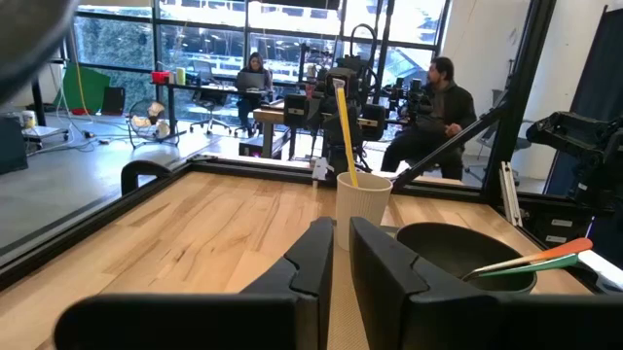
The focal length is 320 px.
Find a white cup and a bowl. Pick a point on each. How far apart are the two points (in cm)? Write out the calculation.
White cup: pixel (362, 200), depth ≈ 45.0 cm
Bowl: pixel (455, 247), depth ≈ 41.4 cm
Offset across the image ≈ 13.1 cm
Depth offset = 45.0 - 41.4 = 3.6 cm
Straight-line distance = √(offset across the image² + depth offset²) = √(13.1² + 3.6²) = 13.6 cm
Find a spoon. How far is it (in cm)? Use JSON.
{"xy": [580, 244], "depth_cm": 33.2}
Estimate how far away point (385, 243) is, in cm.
8.2
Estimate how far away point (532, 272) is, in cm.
34.1
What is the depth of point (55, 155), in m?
3.564
